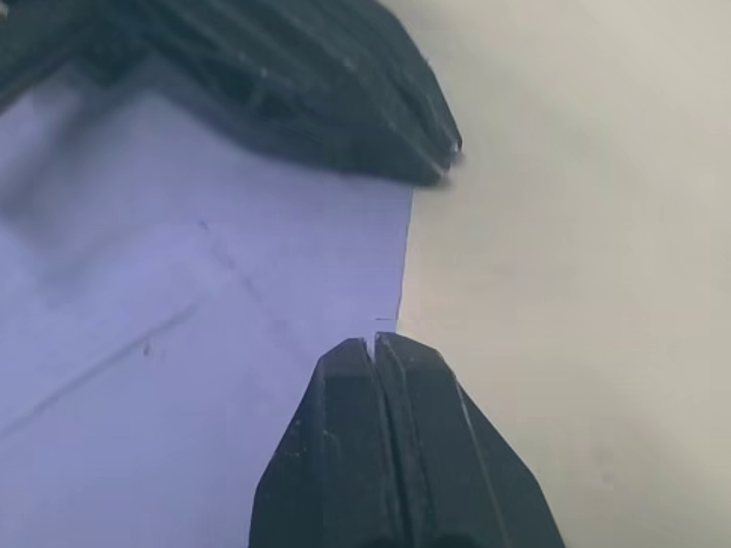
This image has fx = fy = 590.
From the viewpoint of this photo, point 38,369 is 10.1 cm away.
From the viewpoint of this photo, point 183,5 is 10.5 cm away.
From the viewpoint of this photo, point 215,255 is 11.4 cm away.
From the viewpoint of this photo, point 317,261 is 11.4 cm away.
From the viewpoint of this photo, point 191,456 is 9.4 cm away.
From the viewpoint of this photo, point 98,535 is 8.7 cm away.
